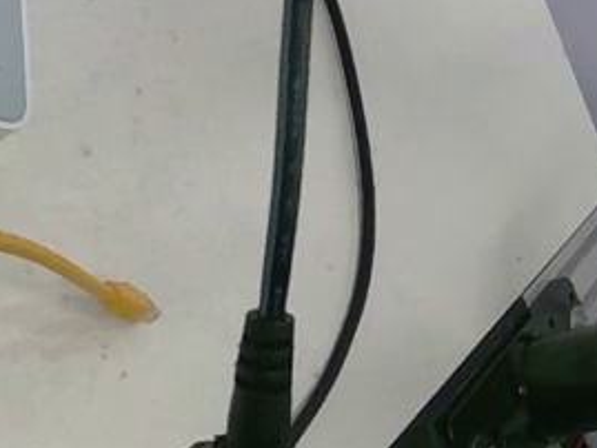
**Question:** farther from camera: pixel (x=96, y=200) or pixel (x=571, y=333)?
**Answer:** Looks like pixel (x=571, y=333).

**Question:** farther from camera: pixel (x=45, y=227) or pixel (x=562, y=98)?
**Answer:** Looks like pixel (x=562, y=98).

**Question:** farther from camera: pixel (x=365, y=307) or pixel (x=482, y=214)?
**Answer:** Looks like pixel (x=482, y=214).

**Question:** depth of pixel (x=425, y=216)
Give it in cm.
**Answer:** Its depth is about 55.6 cm.

**Question:** How far apart are pixel (x=365, y=307) and pixel (x=45, y=227) in real space, point to point, in cm?
**Answer:** 18.8 cm or so.

**Question:** Give me the direct distance from pixel (x=571, y=333) to pixel (x=425, y=216). Give it in cm.
**Answer:** Around 11.0 cm.

